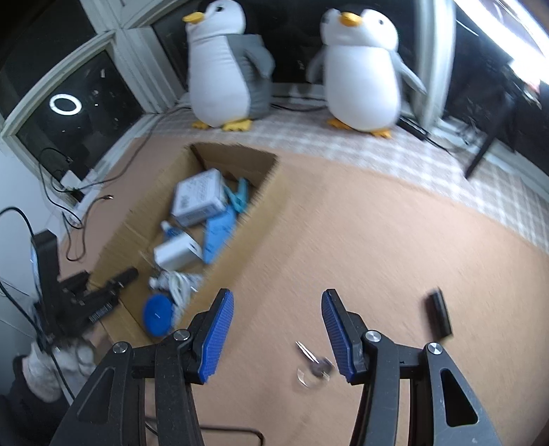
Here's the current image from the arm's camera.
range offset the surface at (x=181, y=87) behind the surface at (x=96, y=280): 33.8 centimeters
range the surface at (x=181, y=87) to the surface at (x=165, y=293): 64.3 centimeters
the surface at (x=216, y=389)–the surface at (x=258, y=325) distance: 8.8 centimeters
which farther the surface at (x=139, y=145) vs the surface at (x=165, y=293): the surface at (x=139, y=145)
